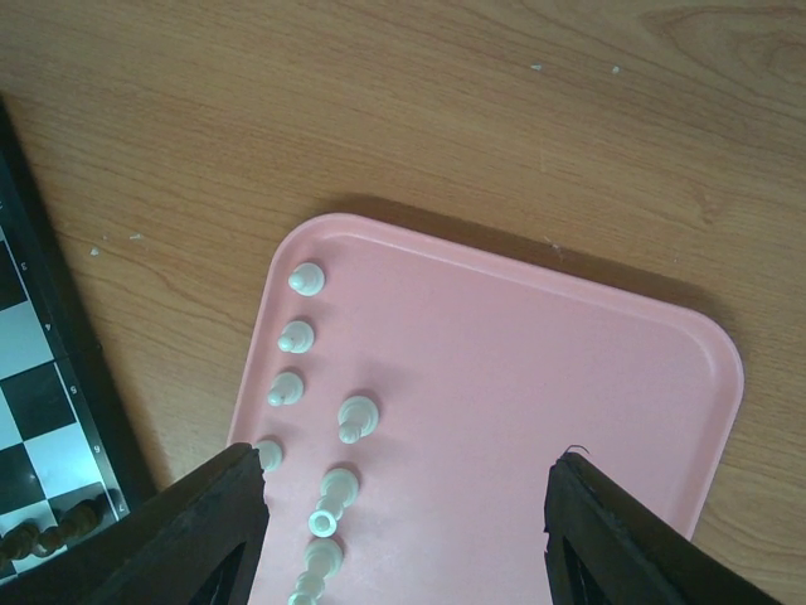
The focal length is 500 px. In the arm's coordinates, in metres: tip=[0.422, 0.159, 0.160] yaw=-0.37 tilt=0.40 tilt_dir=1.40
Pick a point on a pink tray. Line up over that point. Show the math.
Pink tray: at (496, 362)
Spot straight below the gripper: (436, 355)
Gap right in the picture ≈ 0.029 m
Gap up in the picture ≈ -0.003 m
Picture right, in the arm's axes = (cos(yaw), sin(yaw)) = (cos(-0.37), sin(-0.37)) = (0.932, -0.362)
Picture up, in the arm's axes = (-sin(yaw), cos(yaw)) = (0.362, 0.932)
Move = gap right × picture right + gap up × picture up = 0.029 × (0.932, -0.362) + (-0.003) × (0.362, 0.932) = (0.026, -0.013) m
New position = tip + move = (0.422, 0.159) + (0.026, -0.013) = (0.448, 0.146) m
Length of the move = √(0.026² + (-0.013)²) = 0.029 m
Lined up already (within 0.02 m)? 0.029 ≥ 0.02, so no
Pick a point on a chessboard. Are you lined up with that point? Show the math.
Chessboard: at (68, 446)
Spot straight below the gripper: (436, 355)
Gap right in the picture ≈ -0.183 m
Gap up in the picture ≈ -0.047 m
Picture right, in the arm's axes = (cos(yaw), sin(yaw)) = (cos(-0.37), sin(-0.37)) = (0.932, -0.362)
Picture up, in the arm's axes = (-sin(yaw), cos(yaw)) = (0.362, 0.932)
Move = gap right × picture right + gap up × picture up = -0.183 × (0.932, -0.362) + (-0.047) × (0.362, 0.932) = (-0.188, 0.022) m
New position = tip + move = (0.422, 0.159) + (-0.188, 0.022) = (0.234, 0.181) m
Length of the move = √((-0.188)² + 0.022²) = 0.189 m
Lined up (within 0.02 m)? 0.189 ≥ 0.02, so no
